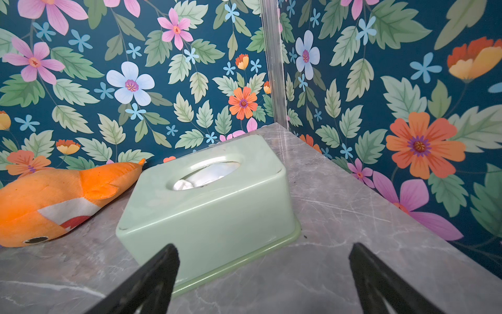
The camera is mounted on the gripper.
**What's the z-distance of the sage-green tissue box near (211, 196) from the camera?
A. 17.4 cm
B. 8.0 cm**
A.

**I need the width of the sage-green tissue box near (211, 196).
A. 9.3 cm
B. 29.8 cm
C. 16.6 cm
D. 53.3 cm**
C.

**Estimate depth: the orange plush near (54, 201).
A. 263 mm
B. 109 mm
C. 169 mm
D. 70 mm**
A.

